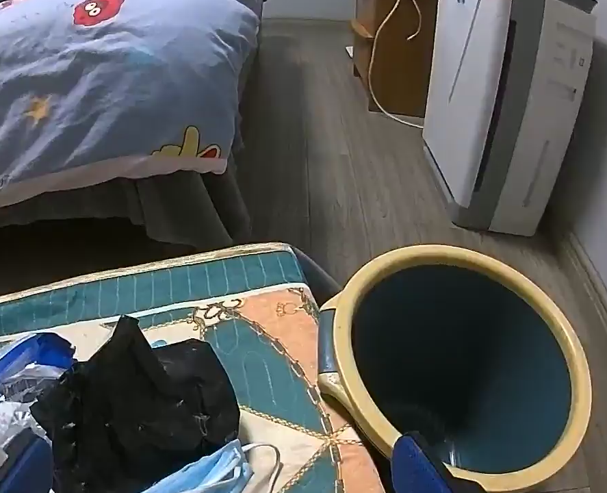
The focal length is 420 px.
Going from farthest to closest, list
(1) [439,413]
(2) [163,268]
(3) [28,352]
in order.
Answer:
(1) [439,413] → (2) [163,268] → (3) [28,352]

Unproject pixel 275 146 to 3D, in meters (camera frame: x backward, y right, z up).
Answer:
(-1.155, -0.070, 0.279)

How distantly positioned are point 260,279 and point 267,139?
0.850 meters

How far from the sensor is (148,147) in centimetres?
47.2

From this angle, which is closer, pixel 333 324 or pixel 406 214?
pixel 333 324

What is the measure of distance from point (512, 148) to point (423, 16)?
24.84 inches

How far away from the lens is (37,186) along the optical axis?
519 millimetres

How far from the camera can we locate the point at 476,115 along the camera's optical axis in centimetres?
78.7

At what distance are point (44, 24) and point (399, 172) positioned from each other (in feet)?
2.882

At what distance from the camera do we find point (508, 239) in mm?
913

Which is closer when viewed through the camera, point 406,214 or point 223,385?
point 223,385

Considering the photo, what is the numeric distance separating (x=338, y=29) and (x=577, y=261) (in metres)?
2.388

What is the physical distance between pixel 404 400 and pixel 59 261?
694 mm

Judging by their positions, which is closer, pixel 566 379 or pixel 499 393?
pixel 566 379

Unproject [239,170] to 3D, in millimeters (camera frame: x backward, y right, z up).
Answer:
(-1046, -156, 193)

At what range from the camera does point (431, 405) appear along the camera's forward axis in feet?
1.714

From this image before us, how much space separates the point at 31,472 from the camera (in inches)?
2.87

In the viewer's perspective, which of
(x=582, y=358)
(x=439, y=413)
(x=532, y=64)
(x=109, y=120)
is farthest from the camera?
(x=532, y=64)

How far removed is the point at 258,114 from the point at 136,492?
4.163 feet

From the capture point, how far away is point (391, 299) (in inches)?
16.75

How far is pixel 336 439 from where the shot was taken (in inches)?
11.50

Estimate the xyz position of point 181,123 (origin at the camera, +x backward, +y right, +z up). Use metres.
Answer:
(-0.461, -0.135, 0.146)

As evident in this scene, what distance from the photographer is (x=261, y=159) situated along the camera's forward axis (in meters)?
1.093
